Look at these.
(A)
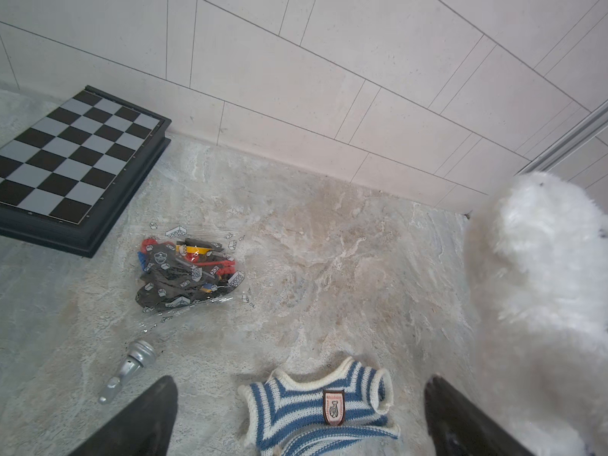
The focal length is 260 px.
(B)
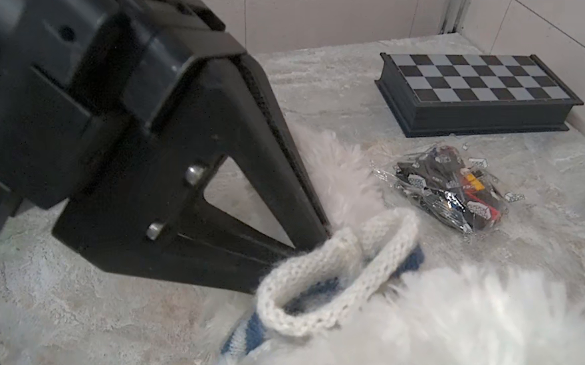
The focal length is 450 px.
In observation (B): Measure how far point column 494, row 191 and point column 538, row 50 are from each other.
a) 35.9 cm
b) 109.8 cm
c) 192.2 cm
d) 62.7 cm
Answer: a
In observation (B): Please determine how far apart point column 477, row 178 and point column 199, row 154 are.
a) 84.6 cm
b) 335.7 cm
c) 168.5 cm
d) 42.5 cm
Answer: d
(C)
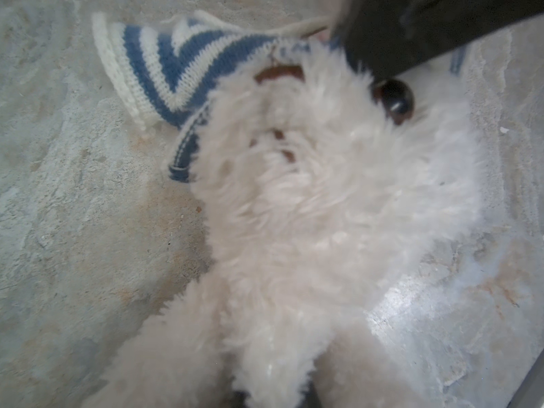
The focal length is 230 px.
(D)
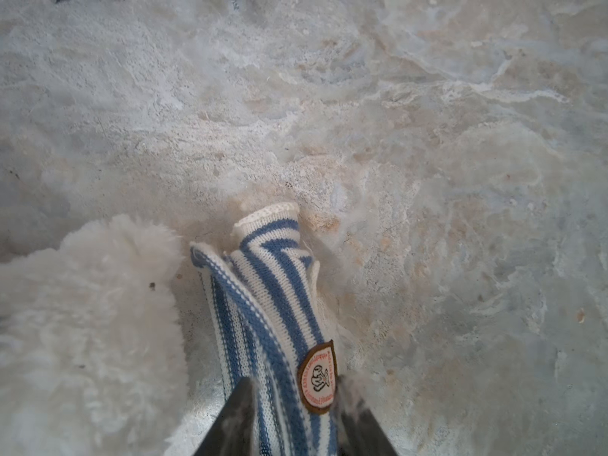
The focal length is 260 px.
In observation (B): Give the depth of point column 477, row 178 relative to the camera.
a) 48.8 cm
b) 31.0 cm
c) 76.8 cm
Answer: a
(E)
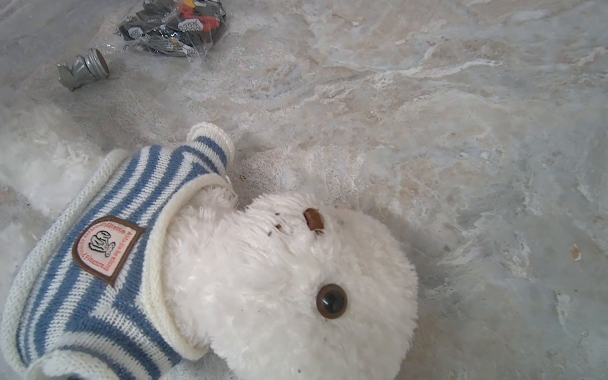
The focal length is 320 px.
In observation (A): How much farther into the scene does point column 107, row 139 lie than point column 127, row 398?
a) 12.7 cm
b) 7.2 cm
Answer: a
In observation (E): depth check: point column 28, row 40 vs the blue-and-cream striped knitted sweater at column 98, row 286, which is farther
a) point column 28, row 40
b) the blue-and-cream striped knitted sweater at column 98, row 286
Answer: a
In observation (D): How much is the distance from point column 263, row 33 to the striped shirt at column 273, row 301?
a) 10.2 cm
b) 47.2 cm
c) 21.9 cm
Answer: c
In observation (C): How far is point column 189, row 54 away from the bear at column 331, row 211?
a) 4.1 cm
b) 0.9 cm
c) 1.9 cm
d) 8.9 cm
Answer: d
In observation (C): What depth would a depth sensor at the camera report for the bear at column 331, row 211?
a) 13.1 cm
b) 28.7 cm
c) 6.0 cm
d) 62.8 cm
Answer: c
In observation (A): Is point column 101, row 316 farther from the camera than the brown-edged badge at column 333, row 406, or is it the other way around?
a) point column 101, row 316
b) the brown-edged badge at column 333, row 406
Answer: b
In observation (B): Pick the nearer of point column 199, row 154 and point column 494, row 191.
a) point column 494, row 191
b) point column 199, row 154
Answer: b
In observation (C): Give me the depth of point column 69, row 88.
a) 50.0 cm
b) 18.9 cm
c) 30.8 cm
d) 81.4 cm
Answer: b
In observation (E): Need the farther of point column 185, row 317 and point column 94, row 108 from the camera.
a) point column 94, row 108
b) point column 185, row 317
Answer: a
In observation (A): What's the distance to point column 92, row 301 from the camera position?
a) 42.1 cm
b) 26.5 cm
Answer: b
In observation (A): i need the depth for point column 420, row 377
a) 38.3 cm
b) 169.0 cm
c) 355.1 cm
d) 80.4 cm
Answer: a
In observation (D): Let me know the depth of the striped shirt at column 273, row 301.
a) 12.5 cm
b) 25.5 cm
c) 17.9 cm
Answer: a
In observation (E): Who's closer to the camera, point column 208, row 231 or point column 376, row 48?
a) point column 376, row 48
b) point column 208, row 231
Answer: b
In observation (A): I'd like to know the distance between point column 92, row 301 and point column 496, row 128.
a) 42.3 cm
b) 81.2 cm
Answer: b
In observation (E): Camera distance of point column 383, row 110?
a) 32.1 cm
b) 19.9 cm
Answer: a
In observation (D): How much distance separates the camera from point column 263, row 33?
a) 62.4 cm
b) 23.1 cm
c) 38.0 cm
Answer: b
